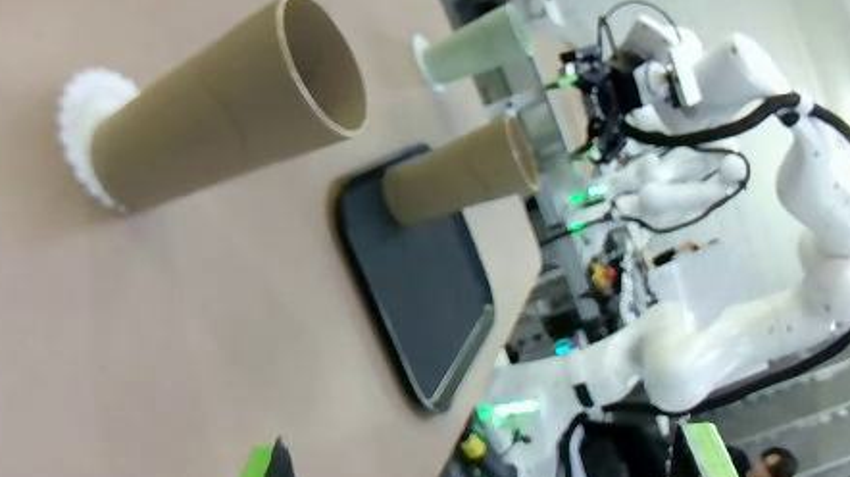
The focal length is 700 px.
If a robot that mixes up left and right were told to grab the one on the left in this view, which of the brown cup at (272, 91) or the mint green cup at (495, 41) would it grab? the mint green cup
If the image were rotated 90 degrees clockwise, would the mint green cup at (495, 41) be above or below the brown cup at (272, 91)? below
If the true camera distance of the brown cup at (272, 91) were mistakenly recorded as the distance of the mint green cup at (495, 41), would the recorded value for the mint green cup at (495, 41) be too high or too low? too low
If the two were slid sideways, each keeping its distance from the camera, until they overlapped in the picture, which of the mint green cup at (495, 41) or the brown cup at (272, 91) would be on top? the brown cup
